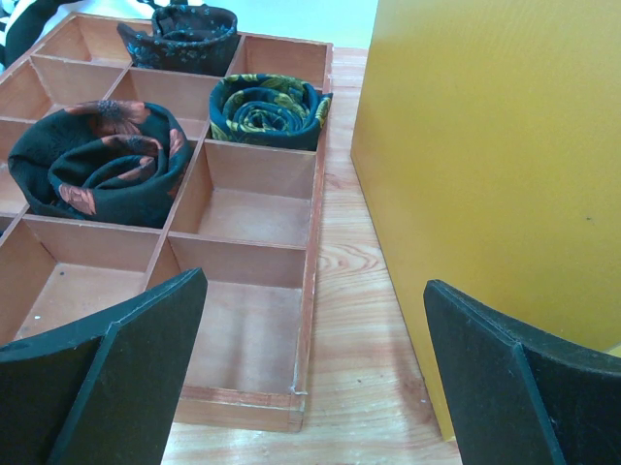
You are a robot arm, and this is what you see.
Operator: Going 0.2 m along the direction the fingers point: short of the brown divided tray seen at 245,215 still? Return a boolean.
Robot: false
Operator: teleop check: sideways distance from claw to the brown divided tray seen at 245,215? I need it in m. Round it.
Robot: left: 0.06 m
